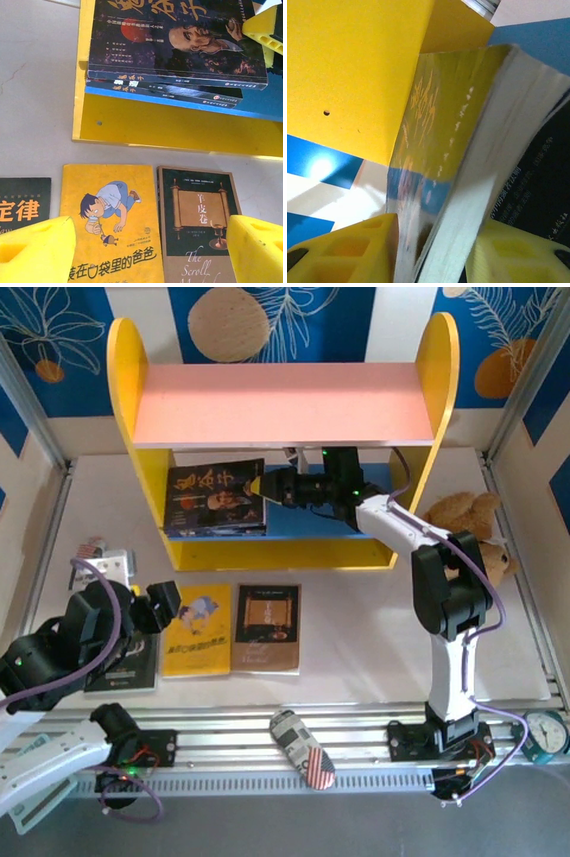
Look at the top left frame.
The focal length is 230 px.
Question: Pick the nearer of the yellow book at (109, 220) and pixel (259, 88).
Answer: That's pixel (259, 88).

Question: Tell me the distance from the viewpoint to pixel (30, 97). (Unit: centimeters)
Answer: 41.6 centimeters, roughly.

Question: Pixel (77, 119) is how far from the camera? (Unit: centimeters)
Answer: The camera is 34.7 centimeters from pixel (77, 119).

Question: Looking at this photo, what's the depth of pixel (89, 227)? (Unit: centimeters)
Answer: Approximately 32.6 centimeters.

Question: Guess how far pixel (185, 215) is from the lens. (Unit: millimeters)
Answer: 372 millimeters, roughly.

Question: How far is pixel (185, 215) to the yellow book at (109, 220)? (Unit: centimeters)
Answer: That's roughly 12.4 centimeters.

